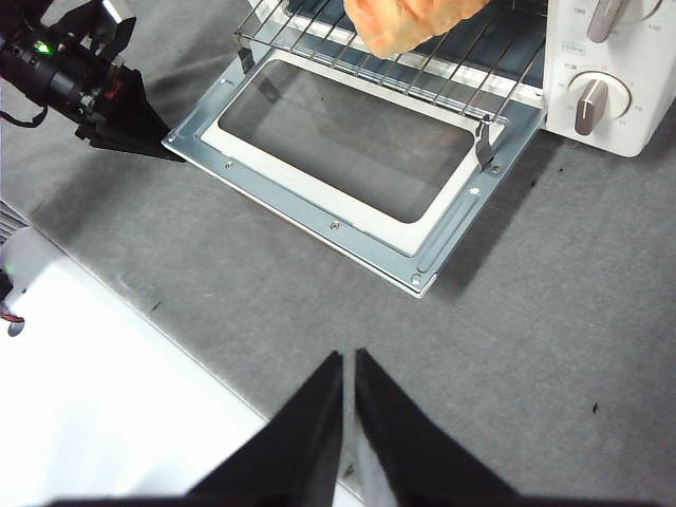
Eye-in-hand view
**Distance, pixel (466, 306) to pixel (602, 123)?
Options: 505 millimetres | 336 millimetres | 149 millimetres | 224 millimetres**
149 millimetres

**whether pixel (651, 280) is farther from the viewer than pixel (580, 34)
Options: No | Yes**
Yes

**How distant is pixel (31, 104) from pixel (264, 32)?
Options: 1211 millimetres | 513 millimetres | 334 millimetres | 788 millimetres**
334 millimetres

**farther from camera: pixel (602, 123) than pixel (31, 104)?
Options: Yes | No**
No

